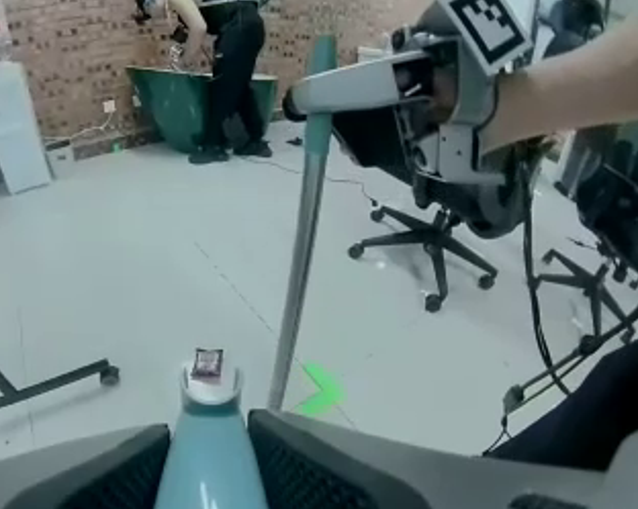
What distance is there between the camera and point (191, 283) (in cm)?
107.1

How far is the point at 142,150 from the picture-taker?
6.755ft

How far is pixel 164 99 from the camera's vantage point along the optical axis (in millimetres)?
1751

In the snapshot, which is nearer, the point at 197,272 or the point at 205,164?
the point at 197,272

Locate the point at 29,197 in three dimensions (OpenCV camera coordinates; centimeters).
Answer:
(-172.9, -39.7, 131.3)

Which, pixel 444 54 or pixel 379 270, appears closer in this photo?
pixel 444 54

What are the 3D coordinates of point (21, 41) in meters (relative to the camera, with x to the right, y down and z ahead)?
(-1.741, -1.472, 1.124)

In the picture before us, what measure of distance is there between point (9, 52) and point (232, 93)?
4.771 feet

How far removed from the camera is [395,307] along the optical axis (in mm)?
1202

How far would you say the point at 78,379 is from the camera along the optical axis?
58.9cm

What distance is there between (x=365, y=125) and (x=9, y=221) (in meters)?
1.88

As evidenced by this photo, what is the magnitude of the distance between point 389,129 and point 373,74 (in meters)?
0.07

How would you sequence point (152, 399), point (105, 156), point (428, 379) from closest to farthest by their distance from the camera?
point (152, 399) → point (428, 379) → point (105, 156)

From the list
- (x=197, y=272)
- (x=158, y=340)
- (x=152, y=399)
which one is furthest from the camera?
(x=197, y=272)

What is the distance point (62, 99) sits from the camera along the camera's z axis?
4.983 feet

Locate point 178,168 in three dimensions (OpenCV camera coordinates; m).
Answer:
(-0.897, -0.594, 1.861)

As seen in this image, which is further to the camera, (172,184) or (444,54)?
(172,184)

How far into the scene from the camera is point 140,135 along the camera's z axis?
82.77 inches

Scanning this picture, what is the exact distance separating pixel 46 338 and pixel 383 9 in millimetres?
4569

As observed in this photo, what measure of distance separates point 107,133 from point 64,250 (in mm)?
1372

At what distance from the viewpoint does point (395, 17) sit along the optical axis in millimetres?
3602

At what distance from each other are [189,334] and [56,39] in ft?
7.13

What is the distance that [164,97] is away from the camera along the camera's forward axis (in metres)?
1.74
